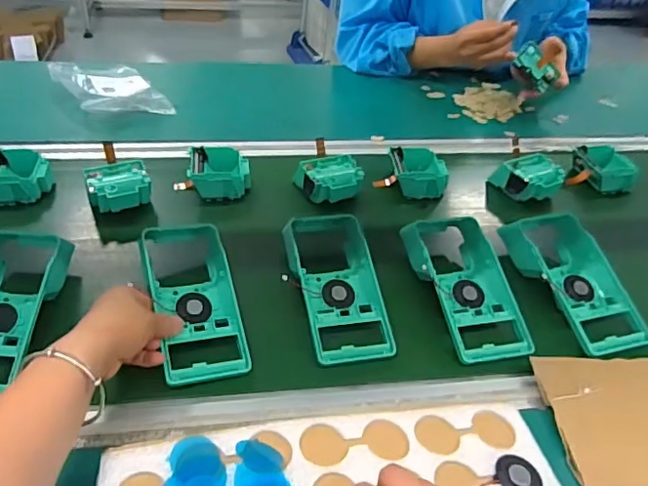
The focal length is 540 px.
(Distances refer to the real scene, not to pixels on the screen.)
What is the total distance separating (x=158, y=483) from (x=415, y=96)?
87.8 centimetres

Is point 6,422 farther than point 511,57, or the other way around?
point 511,57

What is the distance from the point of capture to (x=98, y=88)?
0.836m

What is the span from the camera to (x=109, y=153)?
2.275ft

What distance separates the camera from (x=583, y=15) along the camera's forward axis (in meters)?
1.177

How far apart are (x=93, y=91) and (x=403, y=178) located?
495 millimetres

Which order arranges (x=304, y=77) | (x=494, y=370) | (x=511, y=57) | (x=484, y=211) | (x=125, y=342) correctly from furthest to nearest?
1. (x=304, y=77)
2. (x=511, y=57)
3. (x=484, y=211)
4. (x=494, y=370)
5. (x=125, y=342)

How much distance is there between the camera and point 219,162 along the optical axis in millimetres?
738

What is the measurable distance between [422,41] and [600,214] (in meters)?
0.441

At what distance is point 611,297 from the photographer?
24.74 inches

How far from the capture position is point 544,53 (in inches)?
37.76

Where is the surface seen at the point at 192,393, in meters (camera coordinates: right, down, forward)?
(-0.119, 0.137, 0.485)

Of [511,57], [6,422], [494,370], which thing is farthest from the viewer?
[511,57]

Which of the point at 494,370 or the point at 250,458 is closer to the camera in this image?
the point at 250,458

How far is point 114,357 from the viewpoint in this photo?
41.2 cm

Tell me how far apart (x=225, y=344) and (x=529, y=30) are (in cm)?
90.2

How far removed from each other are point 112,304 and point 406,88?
31.84 inches

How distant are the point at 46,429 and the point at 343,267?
375mm

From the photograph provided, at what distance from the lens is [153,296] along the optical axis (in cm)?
52.5

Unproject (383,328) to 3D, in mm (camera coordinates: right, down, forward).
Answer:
(59, 86, 552)

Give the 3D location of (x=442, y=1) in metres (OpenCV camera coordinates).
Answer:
(0.220, -0.451, 1.047)

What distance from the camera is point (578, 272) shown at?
668mm

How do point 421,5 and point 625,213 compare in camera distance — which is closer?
point 625,213
